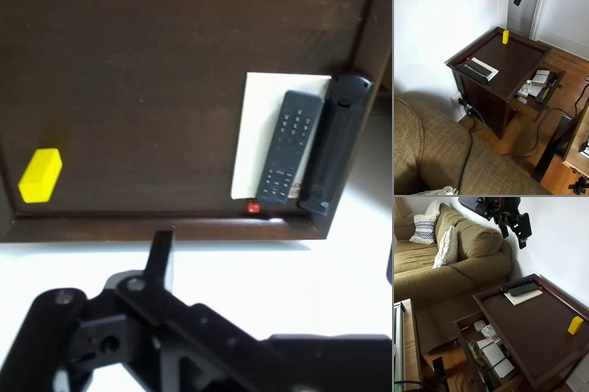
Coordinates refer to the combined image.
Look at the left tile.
**Do you know how wide the thicker black bar at (339, 144) is? Report lengths in inches. Answer in JSON.**
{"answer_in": 2.0}

**what length is the yellow block at (41, 175)
Report lengths in inches. Answer in JSON.**
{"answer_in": 3.0}

**Could a parallel gripper set to 1 inch close around the black remote control at (291, 144)? Answer in JSON.**
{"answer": false}

**The thicker black bar at (339, 144) length? Report lengths in inches. Answer in JSON.**
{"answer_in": 7.8}

**What is the true 3D distance from the thicker black bar at (339, 144) to the black remote control at (291, 144)? Report lengths in inches. Answer in JSON.**
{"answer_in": 2.4}

